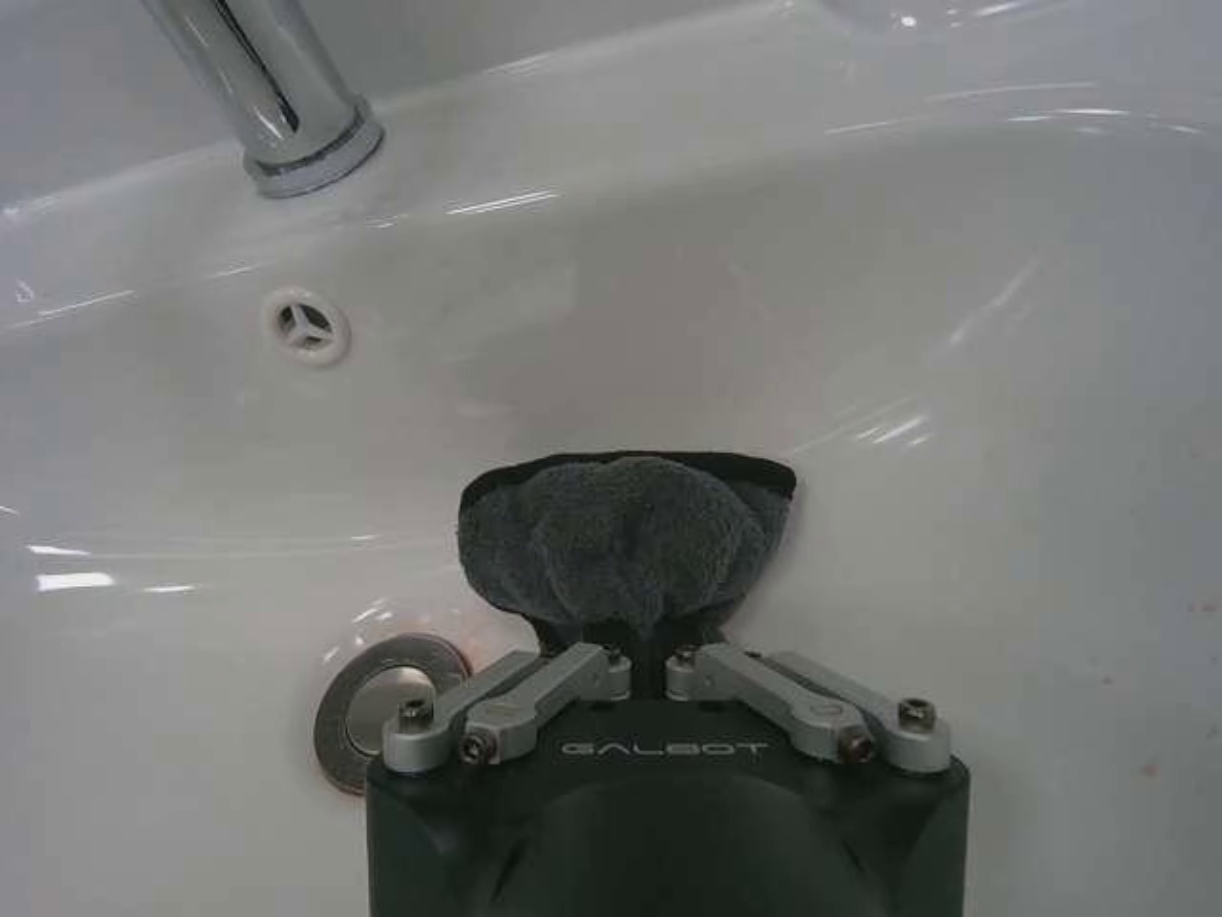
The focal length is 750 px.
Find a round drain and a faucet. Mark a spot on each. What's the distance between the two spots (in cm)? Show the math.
Round drain: pixel (413, 667), depth ≈ 27.1 cm
Faucet: pixel (308, 132), depth ≈ 24.0 cm
Offset in the image plane ≈ 18.3 cm
Depth offset = 27.1 - 24.0 = 3.1 cm
Straight-line distance = sqrt(offset in the image plane^2 + depth offset^2) = sqrt(18.3^2 + 3.1^2) = 18.6 cm
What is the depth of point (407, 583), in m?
0.28
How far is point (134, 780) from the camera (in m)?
0.28
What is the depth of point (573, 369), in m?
0.24
